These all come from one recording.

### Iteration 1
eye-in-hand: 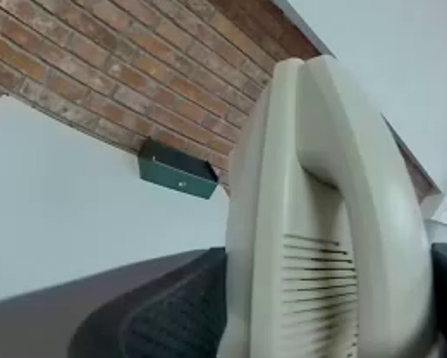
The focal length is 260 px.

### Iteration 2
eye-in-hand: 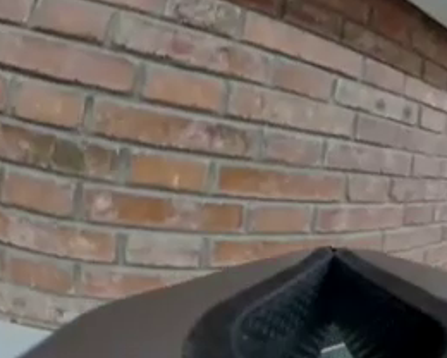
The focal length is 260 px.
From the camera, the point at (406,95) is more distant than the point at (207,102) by 58 millimetres.
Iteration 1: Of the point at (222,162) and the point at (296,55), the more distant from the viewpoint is the point at (222,162).
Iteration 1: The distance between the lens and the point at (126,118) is 858 millimetres.
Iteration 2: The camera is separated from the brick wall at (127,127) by 376 millimetres.
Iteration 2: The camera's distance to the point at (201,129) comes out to 393 millimetres.
